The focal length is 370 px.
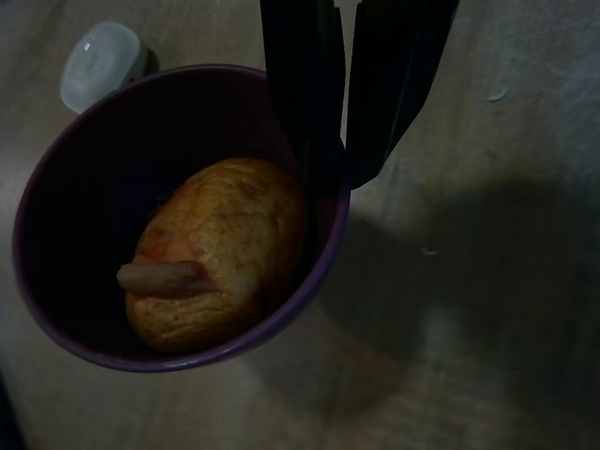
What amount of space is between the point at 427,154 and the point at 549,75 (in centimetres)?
5.8

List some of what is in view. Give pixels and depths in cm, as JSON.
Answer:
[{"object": "bread roll", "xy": [220, 247], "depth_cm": 10.4}, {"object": "purple bowl", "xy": [66, 179], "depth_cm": 12.3}]

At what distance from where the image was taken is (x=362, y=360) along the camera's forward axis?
14.9cm

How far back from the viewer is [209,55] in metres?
0.21

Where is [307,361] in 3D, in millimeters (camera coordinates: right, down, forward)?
(3, 54, 155)

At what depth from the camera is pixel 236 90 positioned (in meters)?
0.12

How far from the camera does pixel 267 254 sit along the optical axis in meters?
0.11

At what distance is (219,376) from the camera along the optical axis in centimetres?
16.6

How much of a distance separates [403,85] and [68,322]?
10.4cm

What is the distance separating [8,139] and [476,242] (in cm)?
30.0

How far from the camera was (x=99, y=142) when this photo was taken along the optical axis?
0.13 metres

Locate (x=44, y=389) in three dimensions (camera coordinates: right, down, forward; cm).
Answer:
(-14.2, 8.8, 20.3)

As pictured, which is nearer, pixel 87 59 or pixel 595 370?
pixel 595 370

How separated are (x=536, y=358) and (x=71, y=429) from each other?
0.22m

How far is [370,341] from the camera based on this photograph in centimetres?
14.8

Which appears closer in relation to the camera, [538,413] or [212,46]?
[538,413]

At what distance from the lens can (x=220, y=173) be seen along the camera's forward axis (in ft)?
0.39
